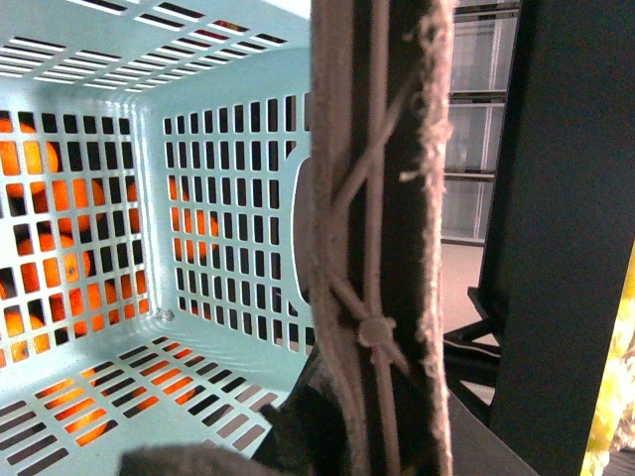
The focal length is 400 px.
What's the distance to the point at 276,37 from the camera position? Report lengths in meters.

about 0.215 meters

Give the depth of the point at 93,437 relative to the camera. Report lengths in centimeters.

about 25.8 centimeters

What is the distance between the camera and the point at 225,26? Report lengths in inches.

about 7.8 inches

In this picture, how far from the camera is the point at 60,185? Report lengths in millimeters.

about 289 millimeters

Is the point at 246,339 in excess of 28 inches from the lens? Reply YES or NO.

NO

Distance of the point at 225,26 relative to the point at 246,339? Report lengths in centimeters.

about 23.9 centimeters

